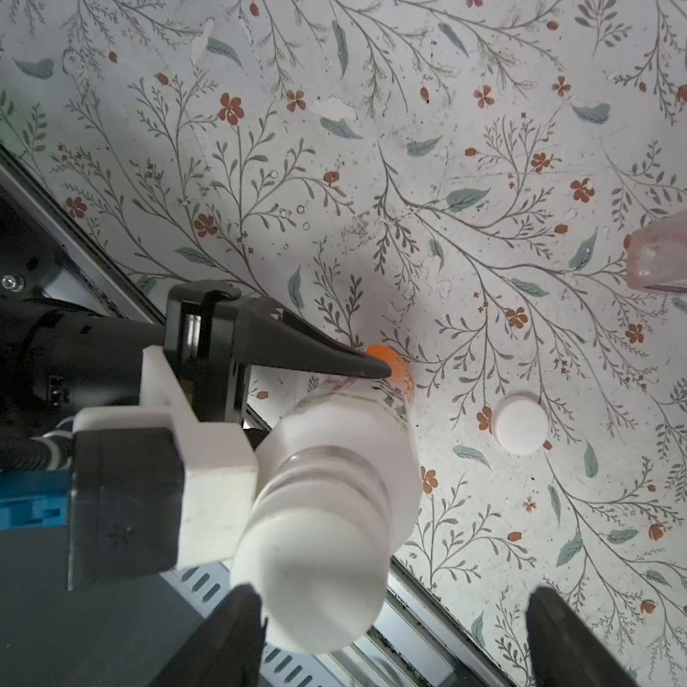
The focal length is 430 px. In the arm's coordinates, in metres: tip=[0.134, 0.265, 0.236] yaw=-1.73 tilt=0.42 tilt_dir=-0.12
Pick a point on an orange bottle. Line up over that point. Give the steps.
Orange bottle: pixel (344, 454)
Going straight down, the gripper lands at: (397, 590)
Offset right in the image ≈ -0.016 m
Offset up in the image ≈ 0.026 m
Image right, in the arm's axes = (cos(yaw), sin(yaw)) = (cos(-1.73), sin(-1.73)) = (-0.159, -0.987)
Image up, in the arm's axes = (-sin(yaw), cos(yaw)) = (0.987, -0.159)
Move = offset right × image right + offset up × image up = -0.016 × (-0.159, -0.987) + 0.026 × (0.987, -0.159) = (0.028, 0.012) m
New position = tip + move = (0.134, 0.265) + (0.028, 0.012) = (0.162, 0.277) m
Length of the move = √(0.028² + 0.012²) = 0.030 m
Lined up before moving (within 0.02 m)? 0.030 ≥ 0.02, so no
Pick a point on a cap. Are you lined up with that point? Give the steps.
Cap: pixel (311, 586)
Going straight down, the gripper lands at: (397, 590)
Offset right in the image ≈ -0.021 m
Offset up in the image ≈ 0.002 m
Image right, in the arm's axes = (cos(yaw), sin(yaw)) = (cos(-1.73), sin(-1.73)) = (-0.159, -0.987)
Image up, in the arm's axes = (-sin(yaw), cos(yaw)) = (0.987, -0.159)
Move = offset right × image right + offset up × image up = -0.021 × (-0.159, -0.987) + 0.002 × (0.987, -0.159) = (0.005, 0.020) m
New position = tip + move = (0.134, 0.265) + (0.005, 0.020) = (0.139, 0.285) m
Length of the move = √(0.005² + 0.020²) = 0.021 m
Lined up (within 0.02 m)? 0.021 ≥ 0.02, so no
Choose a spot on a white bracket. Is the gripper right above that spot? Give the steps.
White bracket: pixel (213, 460)
Going straight down, the gripper lands at: (397, 590)
Offset right in the image ≈ -0.052 m
Offset up in the image ≈ 0.026 m
Image right, in the arm's axes = (cos(yaw), sin(yaw)) = (cos(-1.73), sin(-1.73)) = (-0.159, -0.987)
Image up, in the arm's axes = (-sin(yaw), cos(yaw)) = (0.987, -0.159)
Move = offset right × image right + offset up × image up = -0.052 × (-0.159, -0.987) + 0.026 × (0.987, -0.159) = (0.034, 0.047) m
New position = tip + move = (0.134, 0.265) + (0.034, 0.047) = (0.168, 0.312) m
Length of the move = √(0.034² + 0.047²) = 0.058 m
Lined up (within 0.02 m)? 0.058 ≥ 0.02, so no
